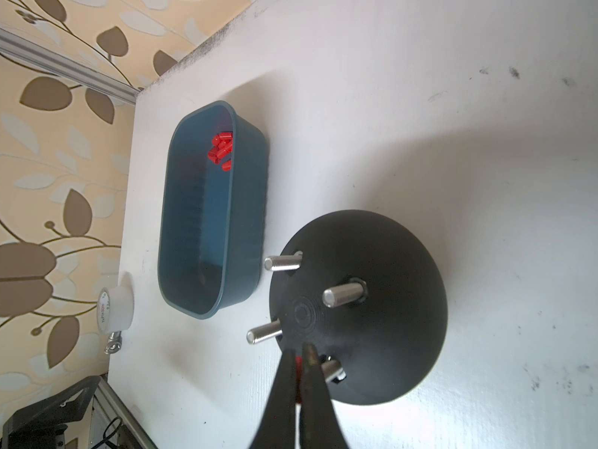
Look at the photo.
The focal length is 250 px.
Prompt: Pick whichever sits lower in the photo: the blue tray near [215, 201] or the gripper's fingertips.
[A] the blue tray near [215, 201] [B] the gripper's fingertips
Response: B

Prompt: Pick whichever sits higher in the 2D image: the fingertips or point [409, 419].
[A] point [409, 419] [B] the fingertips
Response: B

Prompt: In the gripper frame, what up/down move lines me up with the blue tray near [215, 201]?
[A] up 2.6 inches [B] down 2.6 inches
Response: B

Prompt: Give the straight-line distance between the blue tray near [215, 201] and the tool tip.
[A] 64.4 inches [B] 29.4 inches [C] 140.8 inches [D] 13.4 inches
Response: D

